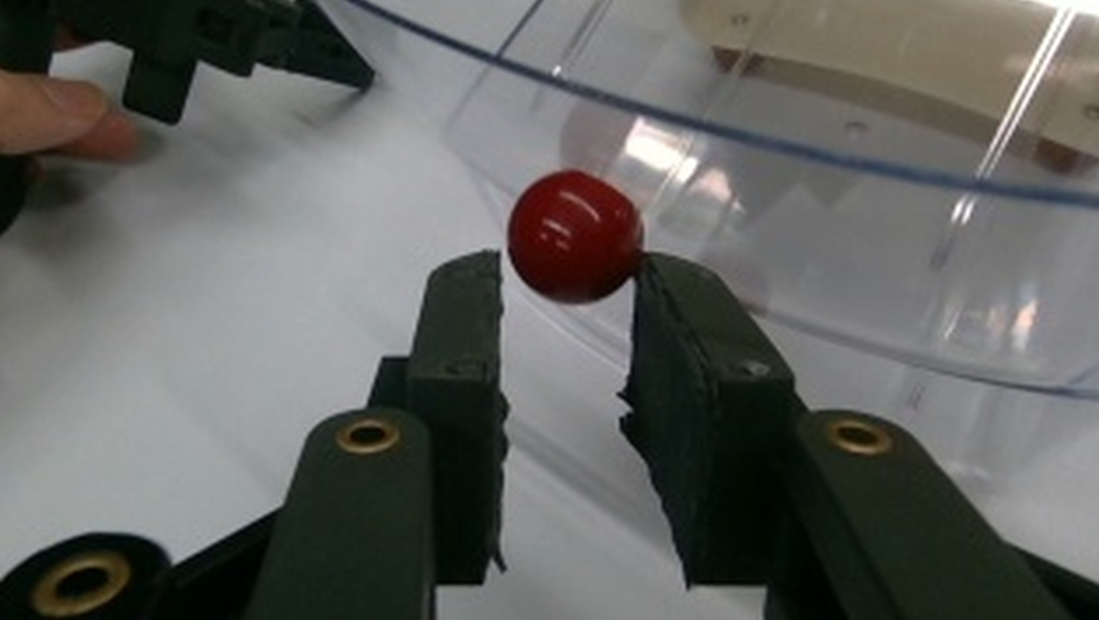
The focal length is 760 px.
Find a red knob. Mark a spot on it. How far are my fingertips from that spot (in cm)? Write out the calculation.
Where the fingertips would meet: pixel (566, 313), depth ~ 11.2 cm
Red knob: pixel (572, 232), depth ~ 10.1 cm
Forward = object depth - fingertip depth = 10.1 - 11.2 = -1.1 cm
Right of the fingertips ~ 0.0 cm
Down from the fingertips ~ -1.1 cm
Distance = sqrt(forward**2 + right**2 + down**2) = sqrt((-1.1)**2 + 0.0**2 + (-1.1)**2) = 1.6 cm
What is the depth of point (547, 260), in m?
0.103
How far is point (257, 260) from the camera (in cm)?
22.5
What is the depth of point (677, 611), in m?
0.148
